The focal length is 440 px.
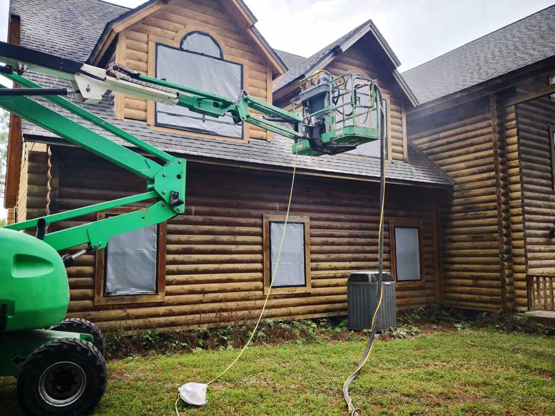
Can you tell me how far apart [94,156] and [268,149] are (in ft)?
12.4

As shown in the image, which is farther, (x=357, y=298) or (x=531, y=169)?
(x=531, y=169)

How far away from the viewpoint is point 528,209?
37.7ft

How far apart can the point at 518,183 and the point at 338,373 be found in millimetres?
7785

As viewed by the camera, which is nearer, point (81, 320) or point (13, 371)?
point (13, 371)

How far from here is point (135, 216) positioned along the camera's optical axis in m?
5.67

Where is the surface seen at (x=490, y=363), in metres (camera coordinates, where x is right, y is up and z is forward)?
(3.52, -2.58, 7.22)

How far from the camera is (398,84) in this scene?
12.6 metres

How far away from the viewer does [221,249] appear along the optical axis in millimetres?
9406

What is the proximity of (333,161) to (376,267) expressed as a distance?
3.08m

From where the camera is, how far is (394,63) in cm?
1244

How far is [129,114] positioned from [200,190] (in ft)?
6.80

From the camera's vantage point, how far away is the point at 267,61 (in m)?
10.4

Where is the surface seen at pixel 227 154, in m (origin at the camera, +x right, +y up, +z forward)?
(-1.04, 1.11, 9.03)

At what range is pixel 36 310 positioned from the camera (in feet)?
14.8

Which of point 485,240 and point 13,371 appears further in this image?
point 485,240

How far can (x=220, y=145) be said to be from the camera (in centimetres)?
941

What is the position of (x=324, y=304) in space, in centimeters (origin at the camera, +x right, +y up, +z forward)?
(114, -236, 1070)

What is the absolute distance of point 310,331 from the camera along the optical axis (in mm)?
9531

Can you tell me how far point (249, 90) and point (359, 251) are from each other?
4997 millimetres

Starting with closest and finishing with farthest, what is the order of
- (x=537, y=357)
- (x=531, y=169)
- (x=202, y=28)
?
(x=537, y=357) → (x=202, y=28) → (x=531, y=169)

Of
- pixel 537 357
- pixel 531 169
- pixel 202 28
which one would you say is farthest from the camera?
pixel 531 169

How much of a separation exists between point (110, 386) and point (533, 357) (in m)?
6.97
